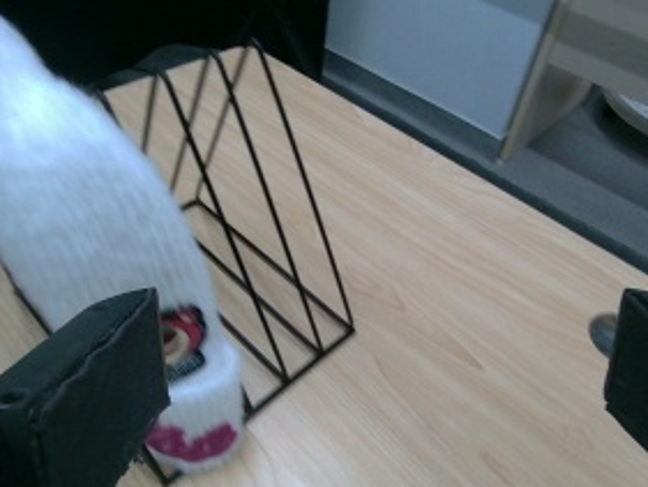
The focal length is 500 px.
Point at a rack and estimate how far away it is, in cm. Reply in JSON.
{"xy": [252, 218], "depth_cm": 43.4}
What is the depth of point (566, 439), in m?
0.323
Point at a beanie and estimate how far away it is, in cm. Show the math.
Position in the image: (56, 218)
Endpoints: (7, 273), (161, 180)
Apparent span = sqrt((161 - 7)**2 + (273 - 180)**2) = 180 px
Actual span ~ 6.6 cm
Depth = focal length * actual span / apparent span = 500 * 6.6 / 180 = 18.3 cm
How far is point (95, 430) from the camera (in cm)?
6.7
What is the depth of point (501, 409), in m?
0.333
